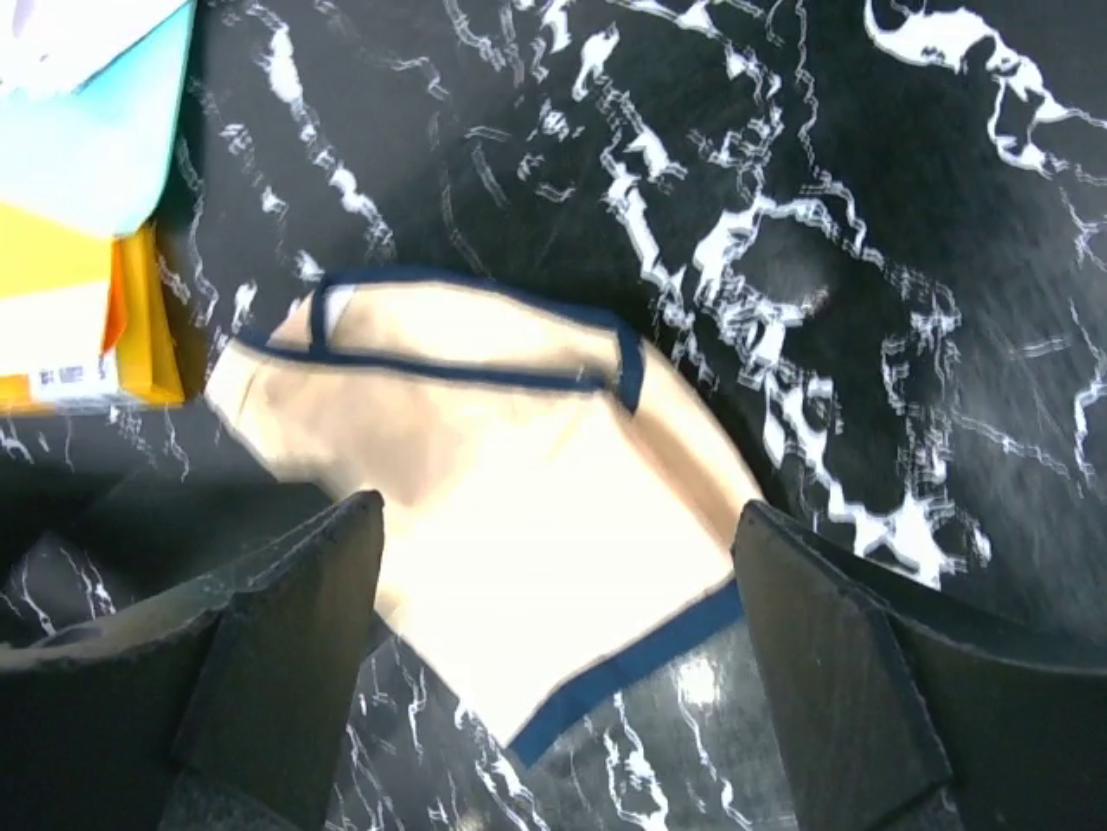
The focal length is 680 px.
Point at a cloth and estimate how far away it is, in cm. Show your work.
Position in the image: (563, 485)
Edge pixels: (350, 274), (665, 660)
Apparent size = sqrt((665 - 350)^2 + (660 - 274)^2) = 498 px
Actual size ≈ 19.6 cm
Distance = focal length * actual size / apparent size = 680 * 19.6 / 498 = 26.8 cm
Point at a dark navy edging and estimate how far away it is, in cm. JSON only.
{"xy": [582, 693], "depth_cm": 26.5}
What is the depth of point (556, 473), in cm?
26.1
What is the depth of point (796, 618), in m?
0.109
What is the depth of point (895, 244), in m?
0.207
